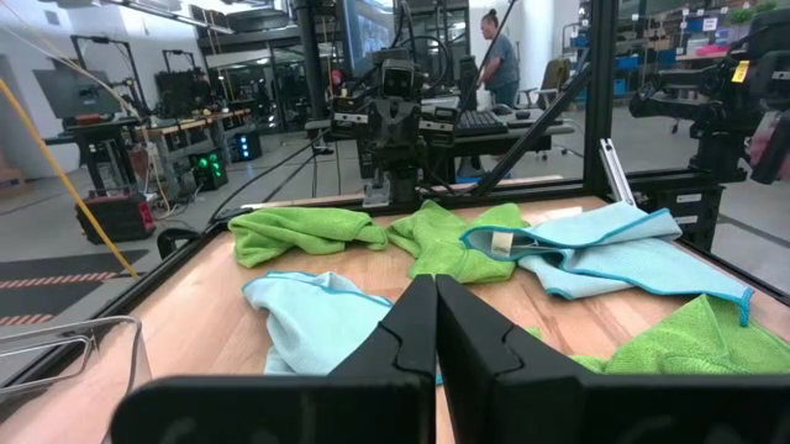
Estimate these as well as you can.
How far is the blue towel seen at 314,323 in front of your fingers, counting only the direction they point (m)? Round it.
0.22 m
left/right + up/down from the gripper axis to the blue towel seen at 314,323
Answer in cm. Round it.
left 9 cm / down 15 cm
